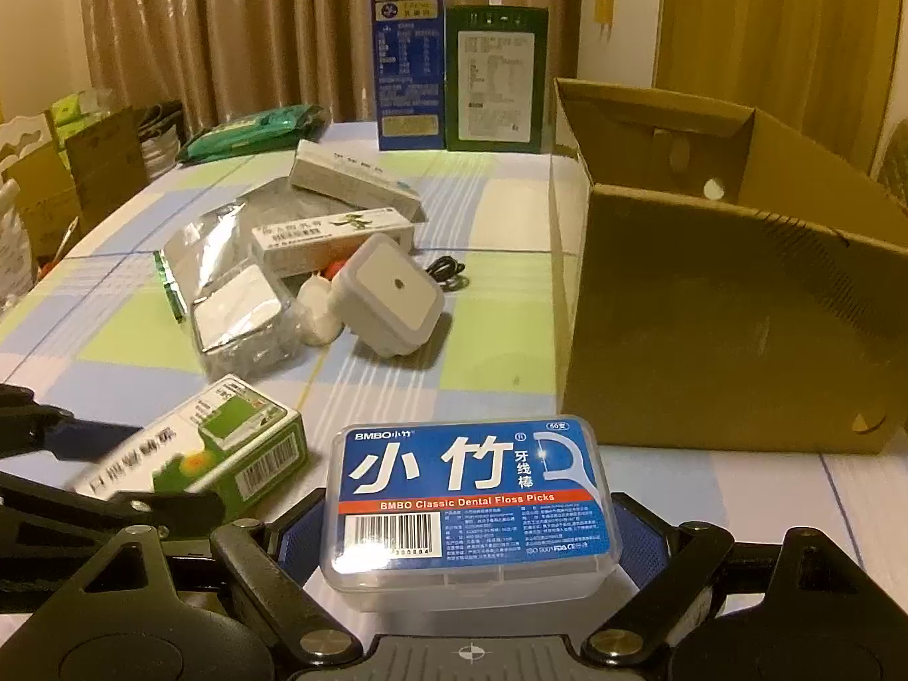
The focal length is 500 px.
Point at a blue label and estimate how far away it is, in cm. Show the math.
Position in the image: (506, 491)
Edge pixels: (338, 501), (598, 488)
Size in pixels = √((598 - 338)² + (501 - 488)²) = 260 px
True size ≈ 6.6 cm
Depth = focal length × true size / size in pixels = 500 × 6.6 / 260 = 12.7 cm
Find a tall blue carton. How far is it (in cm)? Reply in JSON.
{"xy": [407, 9], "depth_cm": 47.0}
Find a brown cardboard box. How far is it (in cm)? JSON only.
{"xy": [790, 312], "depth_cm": 17.3}
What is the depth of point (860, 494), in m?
0.201
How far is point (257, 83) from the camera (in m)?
1.312
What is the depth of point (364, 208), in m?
0.410
